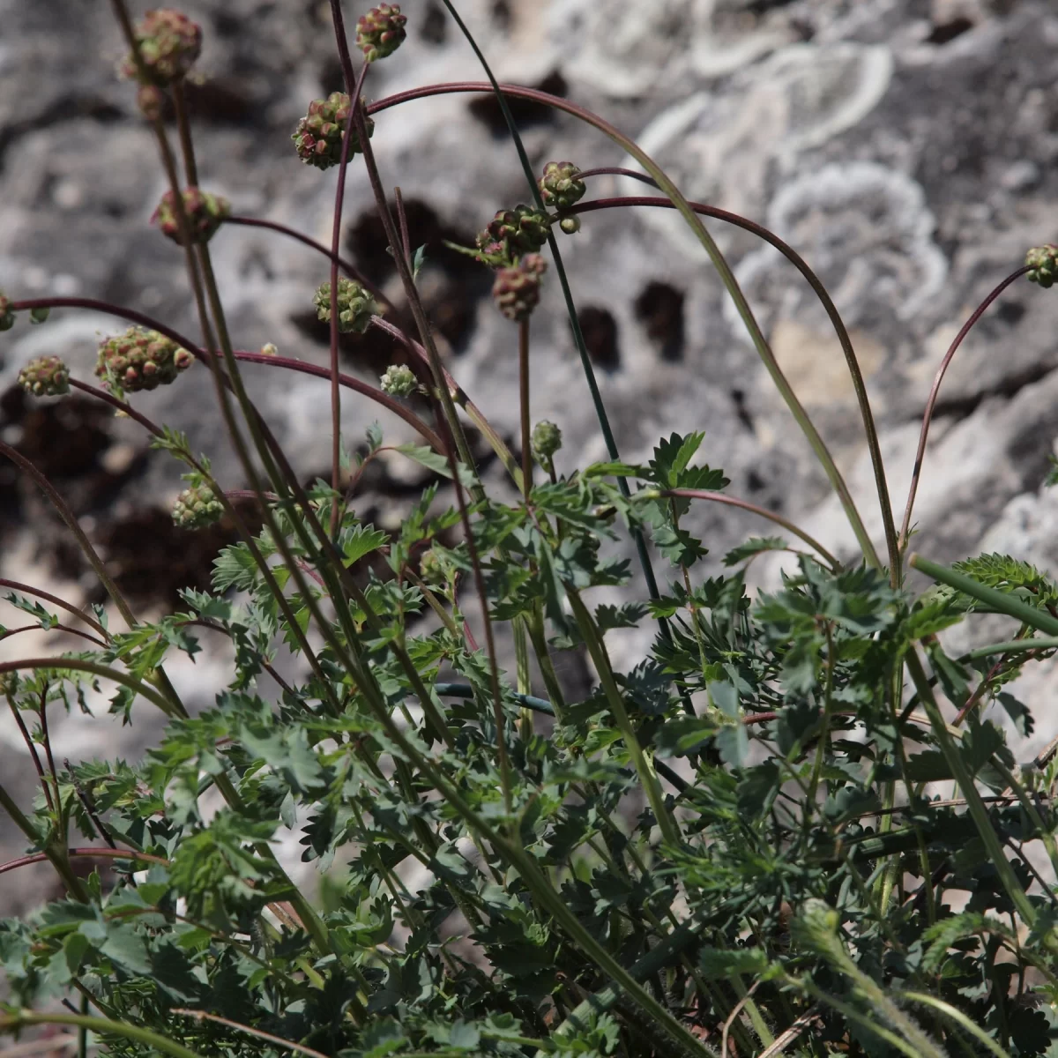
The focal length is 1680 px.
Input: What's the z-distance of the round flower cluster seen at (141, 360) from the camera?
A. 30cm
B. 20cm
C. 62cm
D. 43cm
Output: B
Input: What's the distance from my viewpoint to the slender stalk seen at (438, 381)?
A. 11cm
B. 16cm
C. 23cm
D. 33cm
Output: C
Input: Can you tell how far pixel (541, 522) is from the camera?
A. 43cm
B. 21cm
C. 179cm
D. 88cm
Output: B
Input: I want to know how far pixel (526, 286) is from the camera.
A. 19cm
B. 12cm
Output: A
